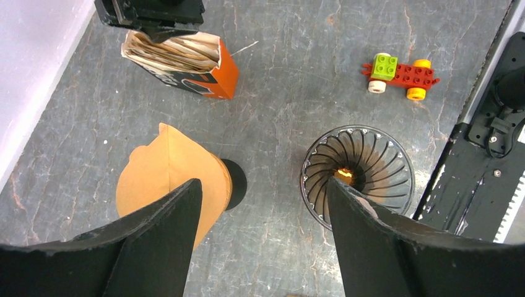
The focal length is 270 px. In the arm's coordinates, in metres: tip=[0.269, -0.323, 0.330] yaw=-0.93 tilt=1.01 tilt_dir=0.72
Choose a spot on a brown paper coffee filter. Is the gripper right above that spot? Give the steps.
Brown paper coffee filter: at (172, 161)
Going straight down, the gripper lands at: (288, 182)
Error right in the image ~ -0.113 m
Error up in the image ~ 0.023 m
Image right, in the arm's axes = (cos(yaw), sin(yaw)) = (cos(-0.93), sin(-0.93)) = (0.598, -0.802)
Image up, in the arm's axes = (-sin(yaw), cos(yaw)) = (0.802, 0.598)
Move = error right * image right + error up * image up = -0.113 * (0.598, -0.802) + 0.023 * (0.802, 0.598) = (-0.049, 0.104) m
Target = tip + move = (0.269, -0.323) + (-0.049, 0.104) = (0.220, -0.219) m
Length of the move = sqrt((-0.049)**2 + 0.104**2) = 0.115 m
Lined up (within 0.02 m)? 0.115 >= 0.02, so no
